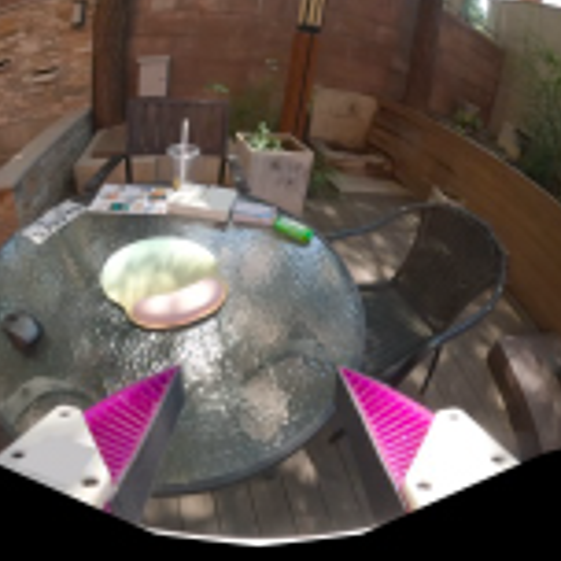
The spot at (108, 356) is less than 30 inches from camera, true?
Yep.
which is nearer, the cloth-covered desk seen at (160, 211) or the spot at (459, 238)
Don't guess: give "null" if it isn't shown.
null
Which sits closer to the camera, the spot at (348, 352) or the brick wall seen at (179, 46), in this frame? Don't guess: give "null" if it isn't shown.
The spot at (348, 352).
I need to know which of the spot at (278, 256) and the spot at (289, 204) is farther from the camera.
The spot at (289, 204).
